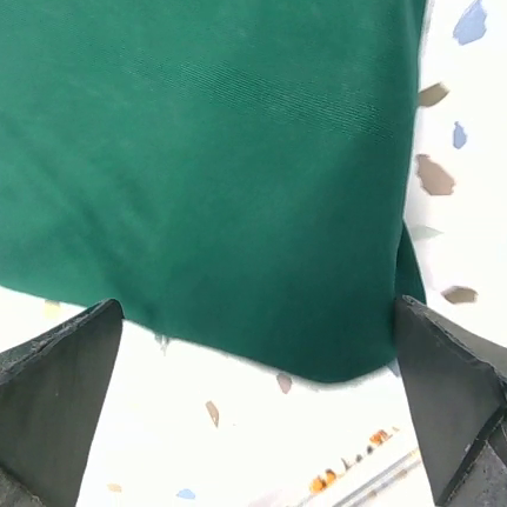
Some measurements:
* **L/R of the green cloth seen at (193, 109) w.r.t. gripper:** Left
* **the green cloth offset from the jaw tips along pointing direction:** 5.8 centimeters
